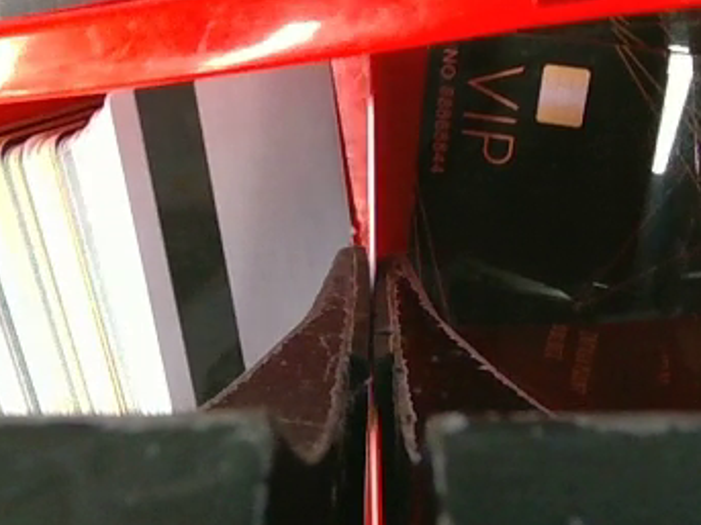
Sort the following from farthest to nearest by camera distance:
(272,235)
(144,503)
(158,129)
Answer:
(272,235), (158,129), (144,503)

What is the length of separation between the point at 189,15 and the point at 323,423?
50 millimetres

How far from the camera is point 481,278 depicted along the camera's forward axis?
0.556ft

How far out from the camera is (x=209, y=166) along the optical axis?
151mm

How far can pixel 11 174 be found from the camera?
144 mm

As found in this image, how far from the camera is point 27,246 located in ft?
0.490

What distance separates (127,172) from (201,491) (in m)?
0.112

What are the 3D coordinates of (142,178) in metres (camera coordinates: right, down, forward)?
(-0.036, -0.015, 0.141)

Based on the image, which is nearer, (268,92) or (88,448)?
(88,448)

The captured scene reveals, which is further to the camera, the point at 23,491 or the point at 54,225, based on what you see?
the point at 54,225

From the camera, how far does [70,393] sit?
160 millimetres

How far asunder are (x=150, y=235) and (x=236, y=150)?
2.5cm

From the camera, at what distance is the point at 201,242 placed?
153 mm

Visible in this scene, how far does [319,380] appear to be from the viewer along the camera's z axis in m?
0.090

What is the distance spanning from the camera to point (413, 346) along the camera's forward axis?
0.099m

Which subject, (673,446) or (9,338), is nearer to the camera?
(673,446)

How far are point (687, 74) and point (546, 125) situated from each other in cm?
2.8

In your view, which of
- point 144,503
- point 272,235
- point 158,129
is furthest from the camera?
point 272,235

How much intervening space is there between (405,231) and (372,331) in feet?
0.198

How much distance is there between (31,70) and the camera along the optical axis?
0.336 feet

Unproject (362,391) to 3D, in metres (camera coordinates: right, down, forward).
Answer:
(0.001, 0.014, 0.089)

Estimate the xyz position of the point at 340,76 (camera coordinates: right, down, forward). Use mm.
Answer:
(-2, -41, 172)
